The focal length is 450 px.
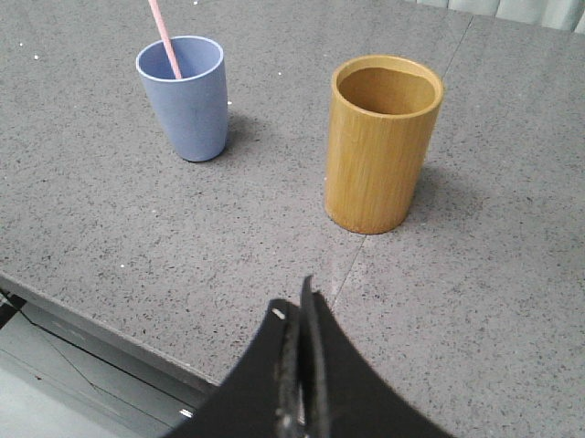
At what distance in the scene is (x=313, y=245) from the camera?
0.397 metres

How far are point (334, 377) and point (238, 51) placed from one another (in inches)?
23.77

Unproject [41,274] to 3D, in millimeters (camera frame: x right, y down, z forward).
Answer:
(-208, 55, 381)

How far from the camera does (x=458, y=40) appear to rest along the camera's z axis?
63.1cm

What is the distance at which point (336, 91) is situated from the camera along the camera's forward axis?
0.325 metres

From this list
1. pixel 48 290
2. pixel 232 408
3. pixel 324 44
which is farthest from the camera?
pixel 324 44

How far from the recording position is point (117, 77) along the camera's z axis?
0.584 meters

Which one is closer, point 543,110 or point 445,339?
point 445,339

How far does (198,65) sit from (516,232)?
338 millimetres

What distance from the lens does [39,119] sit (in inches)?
20.68

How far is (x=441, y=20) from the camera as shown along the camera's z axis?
0.671m

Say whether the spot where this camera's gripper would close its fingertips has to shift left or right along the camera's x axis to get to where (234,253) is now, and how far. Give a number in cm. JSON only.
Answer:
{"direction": "left", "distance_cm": 5.1}

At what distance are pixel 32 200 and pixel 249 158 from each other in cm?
21.5

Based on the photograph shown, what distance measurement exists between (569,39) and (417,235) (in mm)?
439

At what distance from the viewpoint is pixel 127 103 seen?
21.44 inches

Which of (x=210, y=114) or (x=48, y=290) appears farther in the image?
(x=210, y=114)

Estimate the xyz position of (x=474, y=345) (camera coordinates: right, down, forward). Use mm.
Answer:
(136, 101, 334)

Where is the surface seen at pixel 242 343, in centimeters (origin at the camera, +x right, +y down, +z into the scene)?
(-3.5, 10.1, 33.8)

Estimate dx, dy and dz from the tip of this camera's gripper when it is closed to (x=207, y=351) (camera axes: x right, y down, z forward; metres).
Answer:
(-0.063, 0.074, 0.217)

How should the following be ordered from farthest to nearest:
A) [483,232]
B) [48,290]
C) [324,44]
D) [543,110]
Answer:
[324,44] → [543,110] → [483,232] → [48,290]

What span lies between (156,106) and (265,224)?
0.148 metres

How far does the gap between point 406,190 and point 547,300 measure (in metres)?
0.139

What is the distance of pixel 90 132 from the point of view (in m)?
0.508

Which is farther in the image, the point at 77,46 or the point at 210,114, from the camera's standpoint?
the point at 77,46

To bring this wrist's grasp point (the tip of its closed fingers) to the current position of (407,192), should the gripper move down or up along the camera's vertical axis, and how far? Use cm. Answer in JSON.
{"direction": "up", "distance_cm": 4.5}

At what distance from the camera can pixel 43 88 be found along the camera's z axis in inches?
22.39

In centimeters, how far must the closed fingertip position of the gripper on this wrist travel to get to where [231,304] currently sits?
25.3
